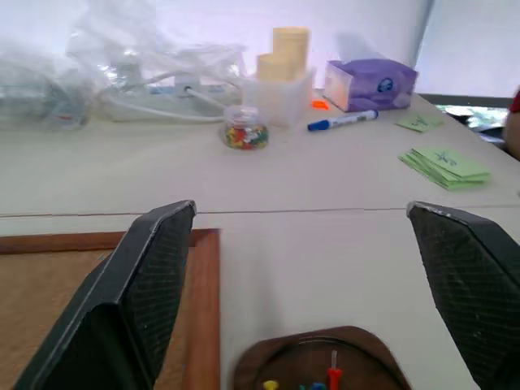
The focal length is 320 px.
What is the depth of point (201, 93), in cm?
46.9
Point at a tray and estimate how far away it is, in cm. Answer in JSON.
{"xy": [253, 370], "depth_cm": 17.0}
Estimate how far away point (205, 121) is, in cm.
47.7
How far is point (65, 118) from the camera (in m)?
0.45
